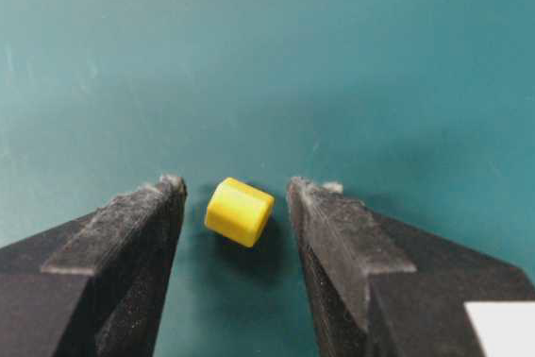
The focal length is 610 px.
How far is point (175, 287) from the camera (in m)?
0.175
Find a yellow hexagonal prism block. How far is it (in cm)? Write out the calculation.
Position in the image: (239, 211)
Opposite edges: (211, 198), (266, 225)
Size in pixels = sqrt((266 - 211)**2 + (225 - 198)**2) = 61 px
True size ~ 1.7 cm
Depth = focal length * true size / size in pixels = 610 * 1.7 / 61 = 17.0 cm
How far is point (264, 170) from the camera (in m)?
0.182
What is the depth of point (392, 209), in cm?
17.8
